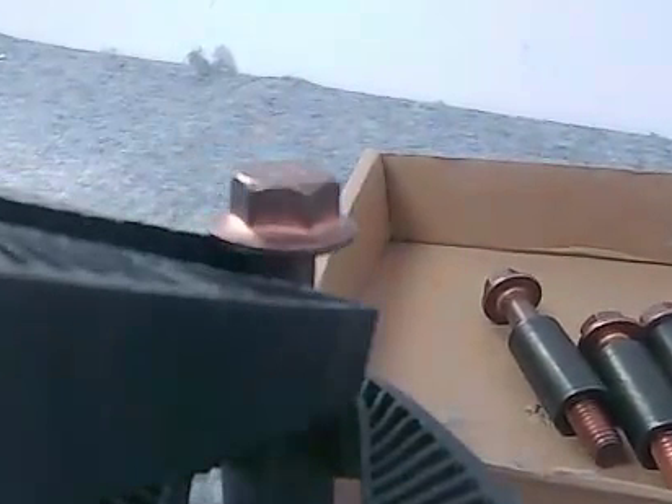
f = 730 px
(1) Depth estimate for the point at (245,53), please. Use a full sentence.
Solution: In camera coordinates, the point at (245,53) has a depth of 498 mm.
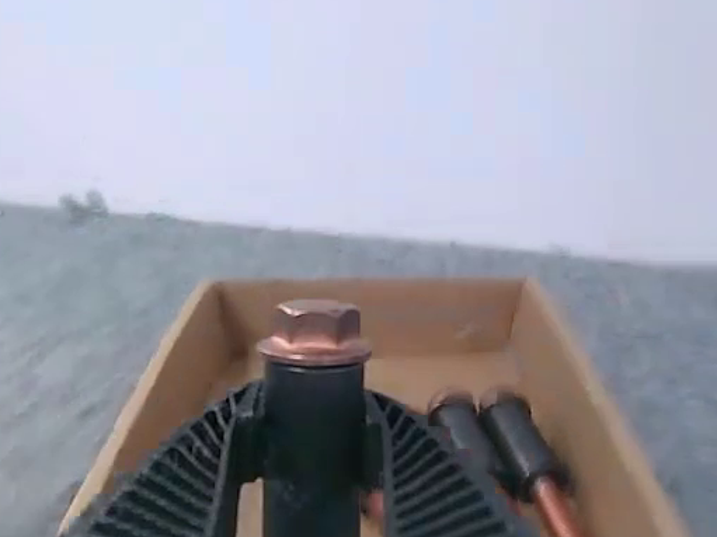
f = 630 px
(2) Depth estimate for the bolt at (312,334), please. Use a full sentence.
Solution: In camera coordinates, the bolt at (312,334) has a depth of 114 mm.
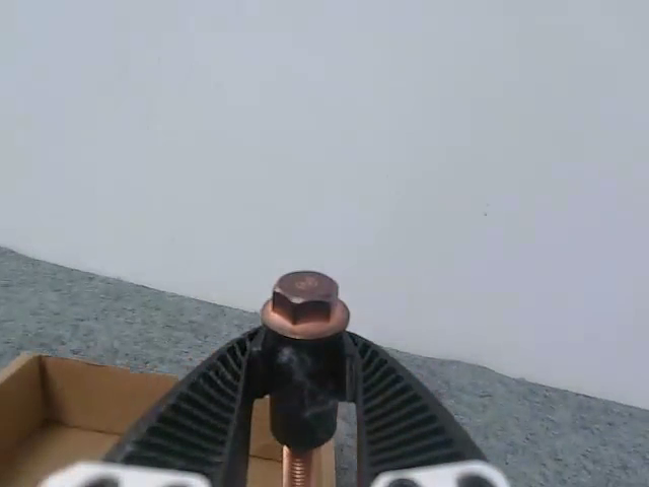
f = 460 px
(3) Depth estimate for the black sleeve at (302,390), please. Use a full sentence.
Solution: In camera coordinates, the black sleeve at (302,390) has a depth of 113 mm.
